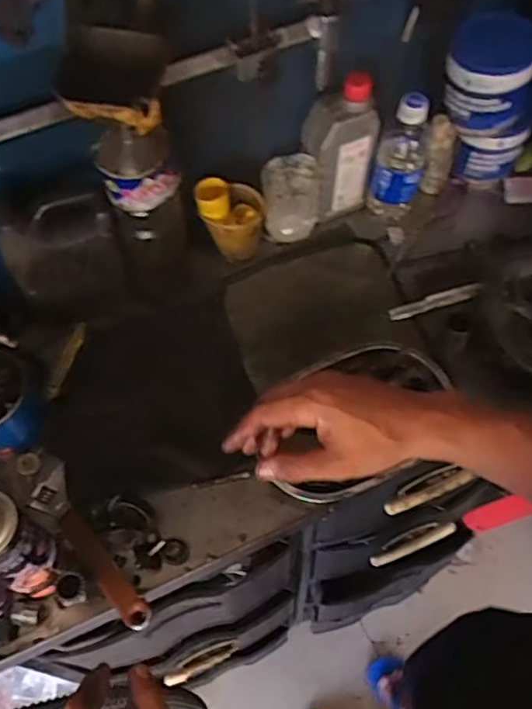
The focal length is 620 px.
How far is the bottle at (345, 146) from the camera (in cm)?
78.3
